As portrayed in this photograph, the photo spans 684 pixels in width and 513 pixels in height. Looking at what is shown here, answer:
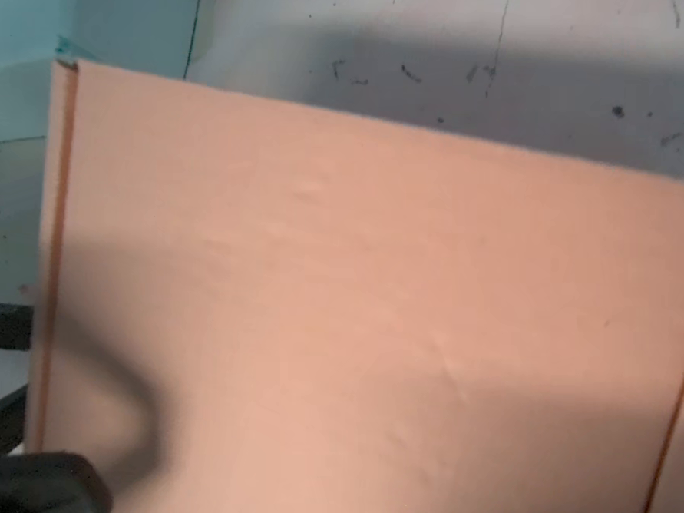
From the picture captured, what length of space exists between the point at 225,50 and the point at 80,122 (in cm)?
10.5

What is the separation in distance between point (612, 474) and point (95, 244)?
0.398 feet

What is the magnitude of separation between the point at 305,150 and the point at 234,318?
0.112ft

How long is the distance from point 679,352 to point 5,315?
0.164 metres

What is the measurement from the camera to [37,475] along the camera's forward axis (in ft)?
0.348

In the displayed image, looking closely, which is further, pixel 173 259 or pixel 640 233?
pixel 173 259

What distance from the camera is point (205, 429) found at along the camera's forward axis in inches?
4.57

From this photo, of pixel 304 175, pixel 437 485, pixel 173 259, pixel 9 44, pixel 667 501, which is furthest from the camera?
pixel 9 44

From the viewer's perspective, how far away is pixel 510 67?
0.156m

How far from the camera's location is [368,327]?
93mm

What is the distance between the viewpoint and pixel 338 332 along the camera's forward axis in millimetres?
97

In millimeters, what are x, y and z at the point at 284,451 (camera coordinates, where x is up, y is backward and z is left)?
(-36, -103, 10)

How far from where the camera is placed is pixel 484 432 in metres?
0.078

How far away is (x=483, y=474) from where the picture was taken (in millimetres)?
77

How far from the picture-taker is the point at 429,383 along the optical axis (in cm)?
8.5

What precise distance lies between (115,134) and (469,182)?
0.086m

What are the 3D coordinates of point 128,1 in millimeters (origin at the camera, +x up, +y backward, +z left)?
(81, -230, 69)

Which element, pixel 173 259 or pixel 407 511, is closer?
pixel 407 511

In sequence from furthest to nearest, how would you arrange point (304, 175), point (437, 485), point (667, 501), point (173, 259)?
point (173, 259) → point (304, 175) → point (437, 485) → point (667, 501)

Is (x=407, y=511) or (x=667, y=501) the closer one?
(x=667, y=501)

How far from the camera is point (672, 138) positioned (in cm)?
12.1

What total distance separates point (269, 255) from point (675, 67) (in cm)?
11.0

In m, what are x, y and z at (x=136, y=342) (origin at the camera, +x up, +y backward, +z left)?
(-0.019, -0.130, 0.043)
